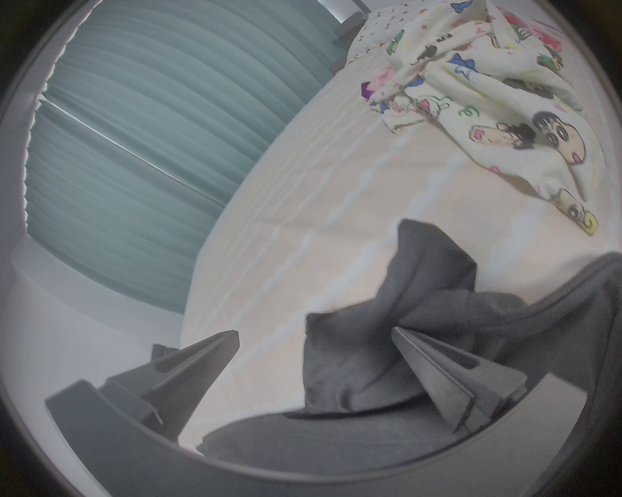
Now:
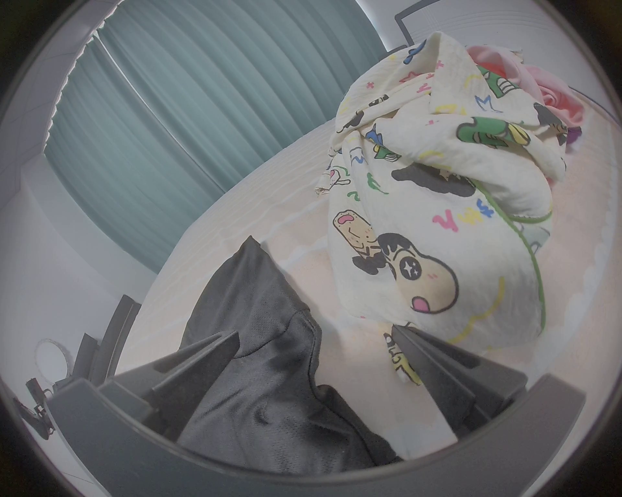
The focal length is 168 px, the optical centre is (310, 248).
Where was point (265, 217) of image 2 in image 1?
[333, 178]
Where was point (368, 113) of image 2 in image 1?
[440, 46]
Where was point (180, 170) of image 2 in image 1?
[172, 199]
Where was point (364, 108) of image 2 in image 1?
[433, 43]
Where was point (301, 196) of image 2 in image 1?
[369, 143]
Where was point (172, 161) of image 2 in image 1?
[162, 193]
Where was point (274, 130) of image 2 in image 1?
[256, 128]
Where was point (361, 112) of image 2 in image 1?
[431, 46]
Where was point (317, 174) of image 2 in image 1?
[369, 124]
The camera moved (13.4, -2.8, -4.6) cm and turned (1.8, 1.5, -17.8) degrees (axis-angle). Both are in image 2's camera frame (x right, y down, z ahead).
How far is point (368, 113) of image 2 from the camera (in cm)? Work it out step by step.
Match in image 1: (440, 46)
Lens distortion: too large to triangulate
Depth by eye: about 12.4 cm
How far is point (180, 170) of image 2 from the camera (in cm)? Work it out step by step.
Match in image 1: (172, 199)
Lens distortion: too large to triangulate
Depth by eye: about 113.5 cm
